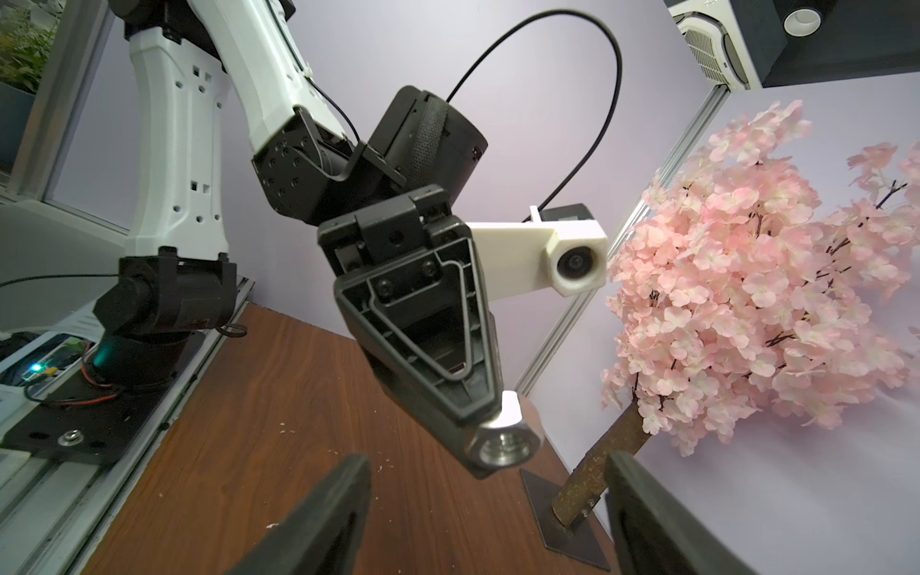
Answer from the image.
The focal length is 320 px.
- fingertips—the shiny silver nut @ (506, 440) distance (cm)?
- 2.3 centimeters.
